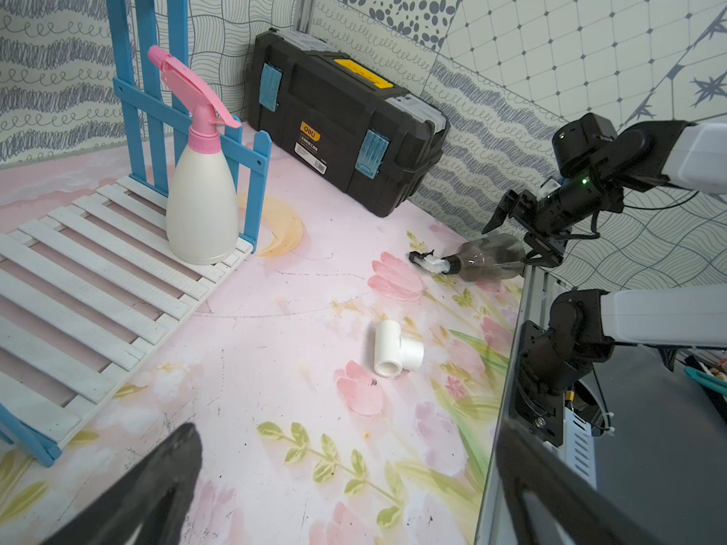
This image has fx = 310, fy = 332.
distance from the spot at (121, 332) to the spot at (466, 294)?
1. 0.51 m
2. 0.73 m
1
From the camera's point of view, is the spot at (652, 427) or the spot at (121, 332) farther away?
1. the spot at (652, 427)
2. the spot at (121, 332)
1
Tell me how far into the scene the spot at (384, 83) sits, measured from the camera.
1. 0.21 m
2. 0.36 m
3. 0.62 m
3
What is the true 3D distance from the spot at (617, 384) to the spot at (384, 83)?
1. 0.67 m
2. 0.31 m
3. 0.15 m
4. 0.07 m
1
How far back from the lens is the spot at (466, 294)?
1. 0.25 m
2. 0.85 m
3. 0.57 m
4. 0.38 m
3
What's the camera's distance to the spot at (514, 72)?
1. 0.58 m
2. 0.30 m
1
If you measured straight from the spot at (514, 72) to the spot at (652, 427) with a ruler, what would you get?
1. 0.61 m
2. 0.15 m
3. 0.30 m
1
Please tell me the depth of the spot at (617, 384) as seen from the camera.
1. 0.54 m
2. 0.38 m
1
